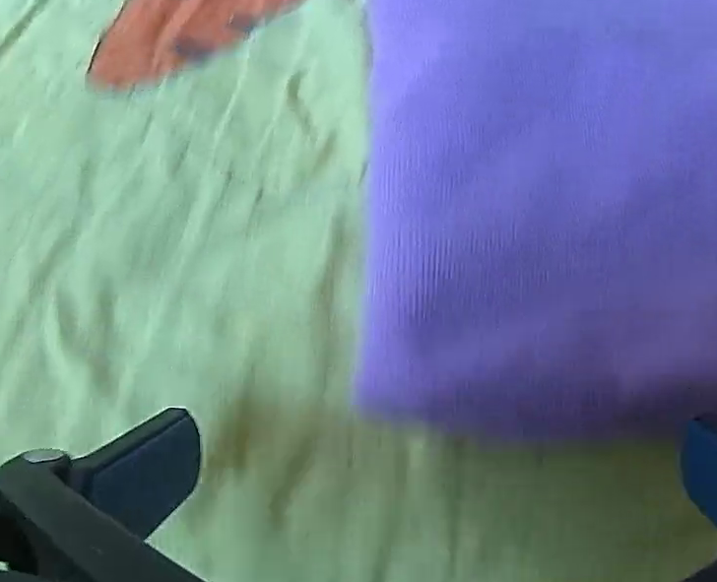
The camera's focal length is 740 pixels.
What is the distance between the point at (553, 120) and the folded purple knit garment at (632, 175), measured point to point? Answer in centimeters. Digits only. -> 2.6
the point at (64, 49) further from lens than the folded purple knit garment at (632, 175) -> Yes
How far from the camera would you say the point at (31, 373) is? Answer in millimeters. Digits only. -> 169
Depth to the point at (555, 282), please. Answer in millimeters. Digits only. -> 156
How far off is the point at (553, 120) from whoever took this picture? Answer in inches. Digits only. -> 7.2
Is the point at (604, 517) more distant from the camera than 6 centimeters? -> Yes
